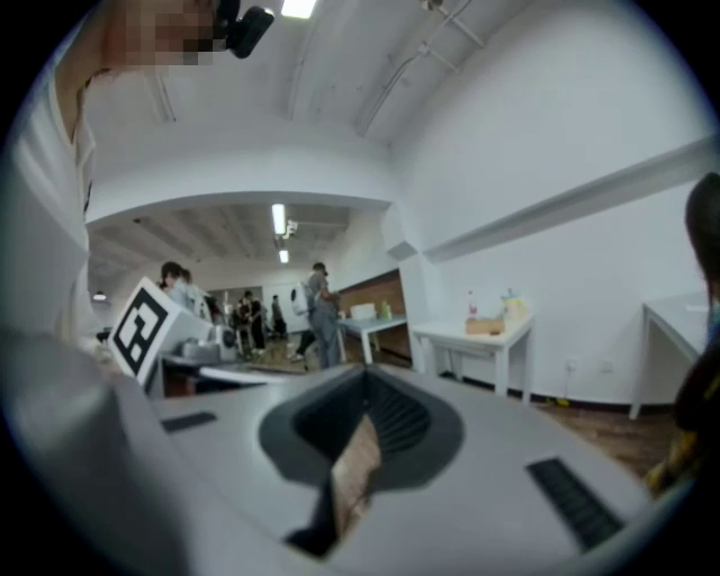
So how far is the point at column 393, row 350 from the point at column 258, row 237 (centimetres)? 508 centimeters
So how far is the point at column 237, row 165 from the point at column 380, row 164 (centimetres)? 160 centimeters
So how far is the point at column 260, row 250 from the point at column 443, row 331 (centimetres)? 660 centimeters
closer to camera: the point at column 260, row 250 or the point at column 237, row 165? the point at column 237, row 165
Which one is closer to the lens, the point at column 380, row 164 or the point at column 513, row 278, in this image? the point at column 513, row 278
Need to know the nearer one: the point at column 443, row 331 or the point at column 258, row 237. the point at column 443, row 331
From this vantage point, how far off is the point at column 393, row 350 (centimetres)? 278 centimeters
